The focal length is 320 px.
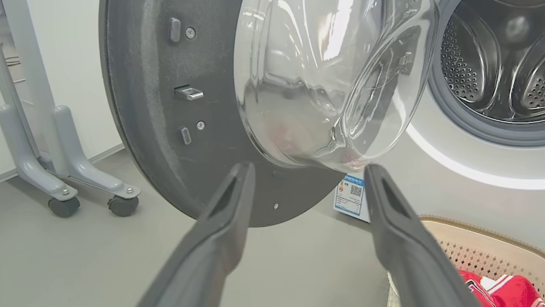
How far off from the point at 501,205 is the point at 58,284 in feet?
2.606

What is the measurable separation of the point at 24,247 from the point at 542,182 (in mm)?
931

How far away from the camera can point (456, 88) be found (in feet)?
1.893

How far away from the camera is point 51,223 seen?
66.7 centimetres

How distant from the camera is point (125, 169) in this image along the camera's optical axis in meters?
0.842

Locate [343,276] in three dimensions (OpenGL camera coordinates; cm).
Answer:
(14.5, -24.8, -64.8)

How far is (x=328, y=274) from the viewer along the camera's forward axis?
0.651m

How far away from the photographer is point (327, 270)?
65.9cm

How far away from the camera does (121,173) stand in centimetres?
81.7

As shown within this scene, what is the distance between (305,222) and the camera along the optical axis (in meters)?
0.762

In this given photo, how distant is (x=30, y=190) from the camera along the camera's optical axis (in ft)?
2.396

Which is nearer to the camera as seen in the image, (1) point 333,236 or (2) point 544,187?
(2) point 544,187

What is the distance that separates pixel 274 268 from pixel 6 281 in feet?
1.428

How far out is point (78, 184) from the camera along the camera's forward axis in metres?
0.765

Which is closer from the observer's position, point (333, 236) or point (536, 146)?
point (536, 146)

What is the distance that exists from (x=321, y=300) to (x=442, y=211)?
0.314 metres

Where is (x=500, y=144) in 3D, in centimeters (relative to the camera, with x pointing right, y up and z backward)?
(42.3, 1.5, -55.1)

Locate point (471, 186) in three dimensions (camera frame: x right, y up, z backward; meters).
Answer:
(0.395, -0.068, -0.600)

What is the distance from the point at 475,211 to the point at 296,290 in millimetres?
390

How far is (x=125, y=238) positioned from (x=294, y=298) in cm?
34.1
